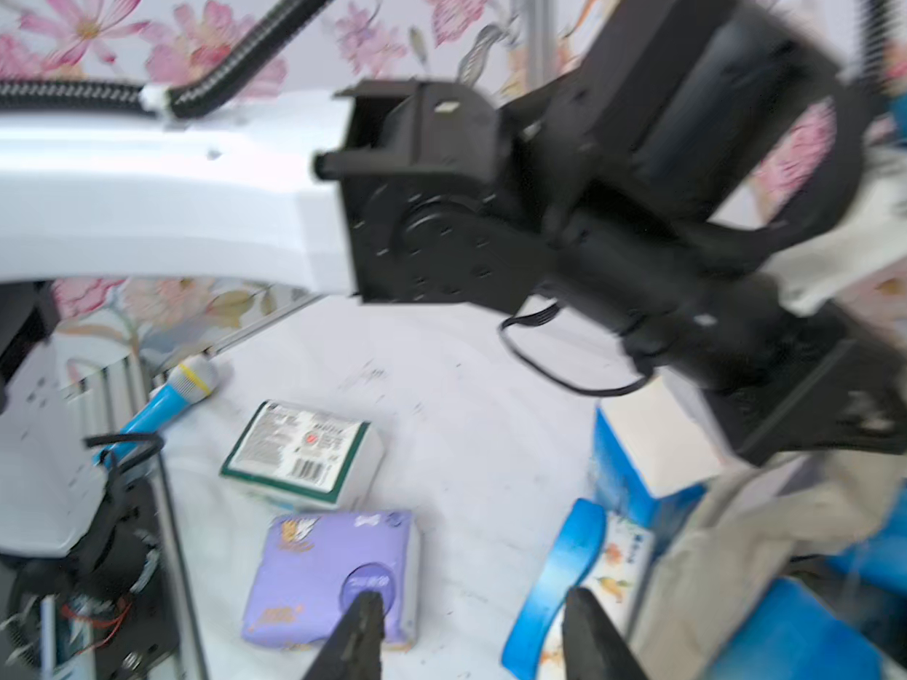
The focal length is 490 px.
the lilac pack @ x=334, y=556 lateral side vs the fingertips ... left
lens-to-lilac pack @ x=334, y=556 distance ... 16.8 inches
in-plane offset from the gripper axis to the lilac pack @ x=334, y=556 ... left 4.8 inches / down 10.2 inches
